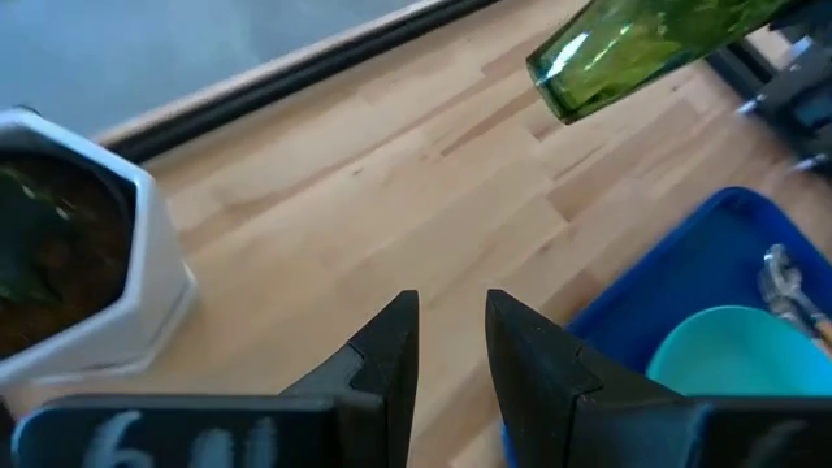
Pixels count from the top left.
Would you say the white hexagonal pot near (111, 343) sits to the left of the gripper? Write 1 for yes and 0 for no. 1
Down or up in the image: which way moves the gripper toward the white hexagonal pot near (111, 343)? Down.
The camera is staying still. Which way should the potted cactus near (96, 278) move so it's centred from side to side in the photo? Right.
